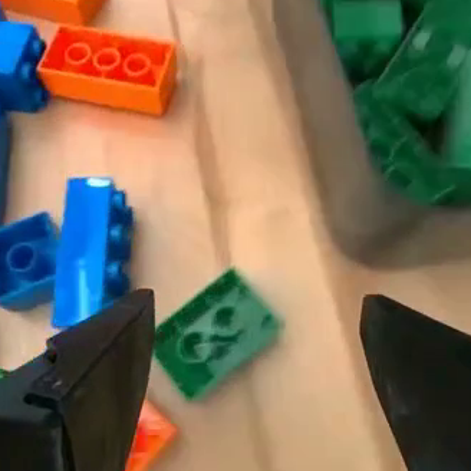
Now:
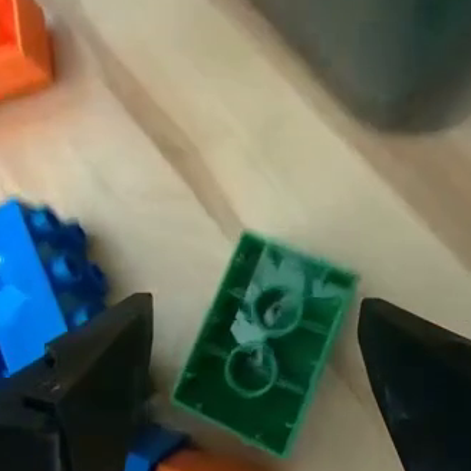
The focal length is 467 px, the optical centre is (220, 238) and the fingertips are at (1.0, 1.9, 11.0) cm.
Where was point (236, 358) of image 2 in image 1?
[189, 336]
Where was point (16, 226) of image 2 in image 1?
[104, 196]
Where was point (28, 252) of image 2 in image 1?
[102, 215]
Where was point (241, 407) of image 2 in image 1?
[179, 365]
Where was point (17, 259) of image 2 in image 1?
[94, 217]
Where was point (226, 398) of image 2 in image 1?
[172, 355]
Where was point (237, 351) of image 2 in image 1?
[193, 332]
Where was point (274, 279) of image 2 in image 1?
[235, 303]
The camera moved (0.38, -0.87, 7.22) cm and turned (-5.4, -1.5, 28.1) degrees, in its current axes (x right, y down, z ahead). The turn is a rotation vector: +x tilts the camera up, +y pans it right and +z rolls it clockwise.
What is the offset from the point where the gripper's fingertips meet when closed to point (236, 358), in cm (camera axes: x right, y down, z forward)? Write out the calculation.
Match in image 1: (189, 336)
Lens distortion: small
Corrected for the turn = (189, 336) rotated by (5.4, 1.5, -28.1) degrees = (240, 293)
Disparity in y = 293 − 358 = -65 px
Pixels from centre = 293 − 238 = 55 px
Depth = (focal length × move down − pixels from centre × move ahead) / disparity = (467 × (-0.87) − 55 × 7.22) / (-65) = (-406.29 − 397.1) / (-65) = -803.39 / (-65) = 12.4 cm
Right of the camera = (x − centre x) × depth / focal length = (236 − 220) × 12.4 / 467 = 0.4 cm
Down from the camera = (y − centre y) × depth / focal length = (358 − 238) × 12.4 / 467 = 3.2 cm
From the fingertips = (right, down, depth) − fingertips = (0.4, 3.2, 12.4) − (1.0, 1.9, 11.0) = (-0.6, 1.3, 1.4) cm
Between the fingers? maybe
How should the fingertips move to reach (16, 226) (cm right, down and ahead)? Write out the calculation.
Match in image 1: (104, 196)
Lens distortion: small
Corrected for the turn = (104, 196) rotated by (5.4, 1.5, -28.1) degrees = (99, 210)
Disparity in x = 99 − 16 = 83 px
Pixels from centre = 99 − 220 = -121 px
Depth = (focal length × move right − pixels from centre × move ahead) / disparity = (467 × 0.38 − (-121) × 7.22) / 83 = (177.46 − (-873.62)) / 83 = 1051.08 / 83 = 12.7 cm
Right of the camera = (x − centre x) × depth / focal length = (16 − 220) × 12.7 / 467 = -5.5 cm
Down from the camera = (y − centre y) × depth / focal length = (226 − 238) × 12.7 / 467 = -0.3 cm
From the fingertips = (right, down, depth) − fingertips = (-5.5, -0.3, 12.7) − (1.0, 1.9, 11.0) = (-6.5, -2.2, 1.7) cm
Between the fingers? no
